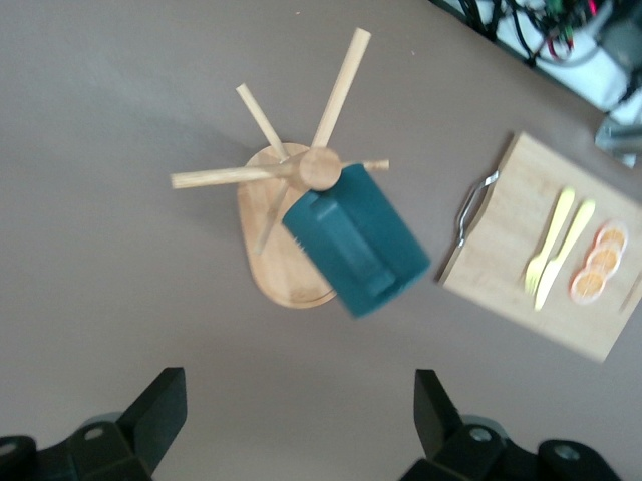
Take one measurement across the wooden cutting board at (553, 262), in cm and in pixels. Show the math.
Real size ≈ 24.0 cm
Opposite edges: (521, 323), (597, 180)
Size in the image = √((597 − 521)² + (323 − 180)²) = 162 px
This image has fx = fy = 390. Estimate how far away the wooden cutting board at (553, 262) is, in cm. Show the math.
Depth = focal length × real size / size in the image = 390 × 24.0 / 162 = 57.8 cm
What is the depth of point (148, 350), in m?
0.512
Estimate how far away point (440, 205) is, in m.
0.549
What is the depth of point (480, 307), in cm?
58.9
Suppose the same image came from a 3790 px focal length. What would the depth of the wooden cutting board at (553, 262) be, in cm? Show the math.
Depth = focal length × real size / size in the image = 3790 × 24.0 / 162 = 561.5 cm
